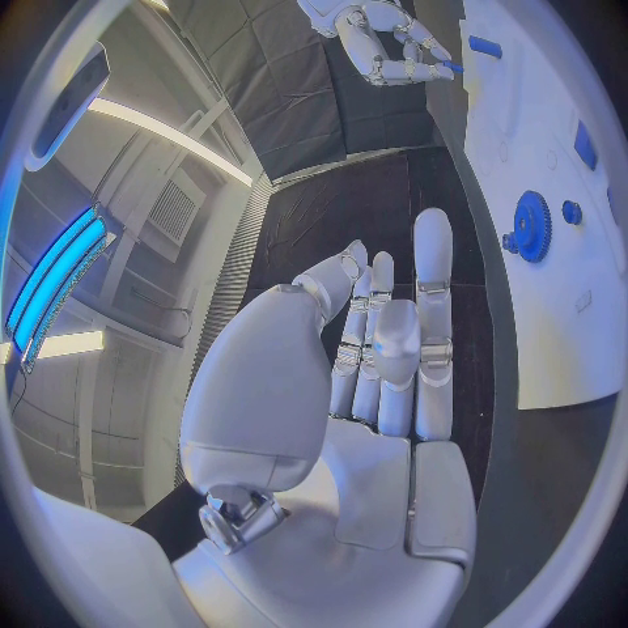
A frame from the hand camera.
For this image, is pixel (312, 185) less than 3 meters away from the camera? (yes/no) Yes
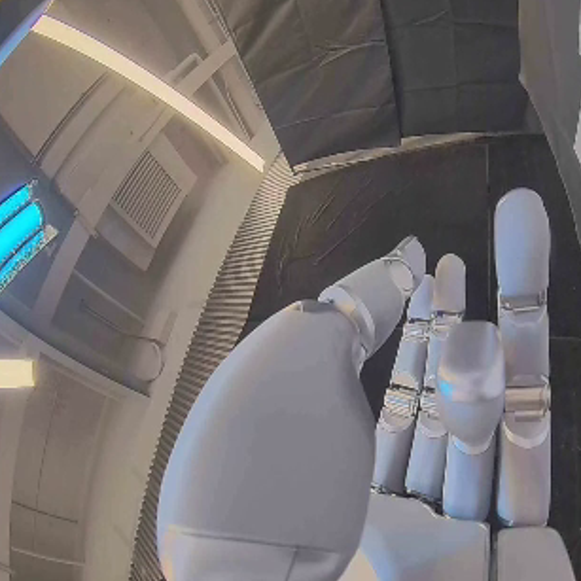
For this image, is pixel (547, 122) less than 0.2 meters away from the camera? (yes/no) No
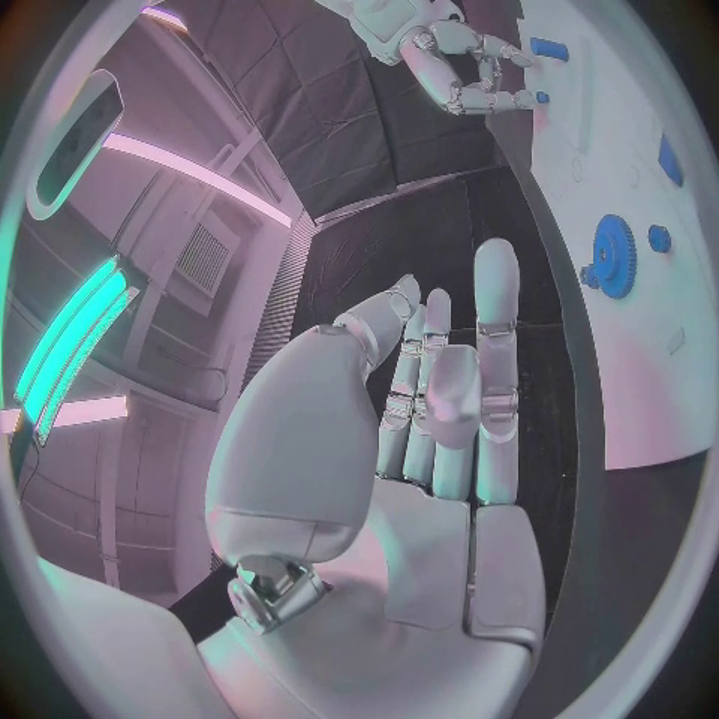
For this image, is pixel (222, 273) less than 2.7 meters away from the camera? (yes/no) Yes
